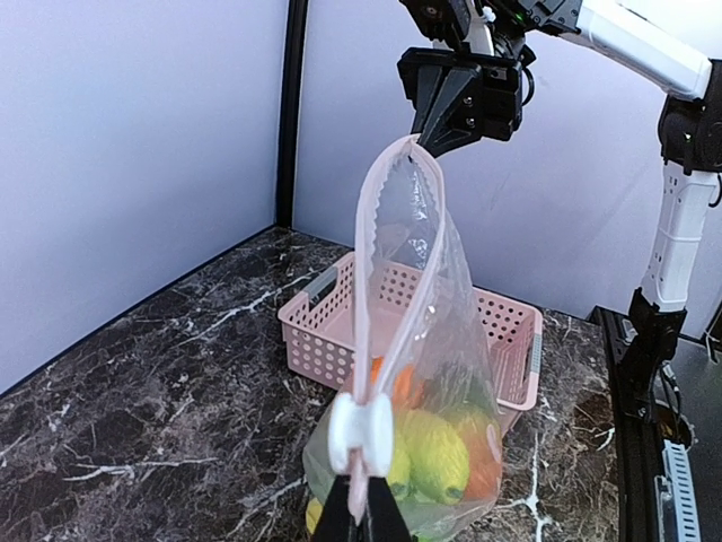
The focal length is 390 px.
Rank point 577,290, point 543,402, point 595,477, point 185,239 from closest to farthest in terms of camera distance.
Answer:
point 595,477 < point 543,402 < point 185,239 < point 577,290

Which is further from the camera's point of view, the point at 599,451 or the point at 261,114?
the point at 261,114

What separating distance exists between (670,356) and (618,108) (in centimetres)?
42.8

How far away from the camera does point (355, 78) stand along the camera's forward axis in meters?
0.719

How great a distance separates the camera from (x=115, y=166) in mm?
465

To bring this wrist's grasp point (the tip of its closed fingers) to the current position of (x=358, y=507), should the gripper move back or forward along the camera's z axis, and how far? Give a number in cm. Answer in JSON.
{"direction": "back", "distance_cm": 2.3}

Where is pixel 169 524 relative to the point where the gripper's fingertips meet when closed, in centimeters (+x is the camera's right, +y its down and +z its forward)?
(-16.6, 17.1, 17.8)

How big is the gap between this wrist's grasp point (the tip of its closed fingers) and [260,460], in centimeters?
30.7

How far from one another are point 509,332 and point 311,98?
0.611m

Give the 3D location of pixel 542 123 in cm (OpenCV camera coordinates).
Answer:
(34.4, -26.9, 60.7)

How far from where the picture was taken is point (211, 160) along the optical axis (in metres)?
0.647

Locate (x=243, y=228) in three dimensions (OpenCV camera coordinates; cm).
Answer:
(-22.9, -9.3, 79.2)

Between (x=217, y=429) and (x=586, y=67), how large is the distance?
0.785 m

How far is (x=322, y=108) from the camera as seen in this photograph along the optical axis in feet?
2.546

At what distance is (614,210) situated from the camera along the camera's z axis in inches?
23.86

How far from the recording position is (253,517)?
0.964 ft

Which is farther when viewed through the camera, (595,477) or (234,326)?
(234,326)

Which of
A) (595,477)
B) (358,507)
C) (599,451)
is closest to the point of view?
(358,507)

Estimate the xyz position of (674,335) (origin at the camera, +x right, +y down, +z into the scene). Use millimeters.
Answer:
(443, 87, 399)

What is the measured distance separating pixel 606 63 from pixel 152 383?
0.858 meters

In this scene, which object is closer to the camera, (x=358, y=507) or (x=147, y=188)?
(x=358, y=507)

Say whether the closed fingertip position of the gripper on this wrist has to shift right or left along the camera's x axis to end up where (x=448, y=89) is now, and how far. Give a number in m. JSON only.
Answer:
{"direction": "right", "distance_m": 0.068}

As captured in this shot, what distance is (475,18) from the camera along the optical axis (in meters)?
0.228

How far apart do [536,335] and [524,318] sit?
0.215 feet

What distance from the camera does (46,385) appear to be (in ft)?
1.212

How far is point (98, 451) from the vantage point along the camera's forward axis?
317 mm

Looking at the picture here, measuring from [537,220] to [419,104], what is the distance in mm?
519
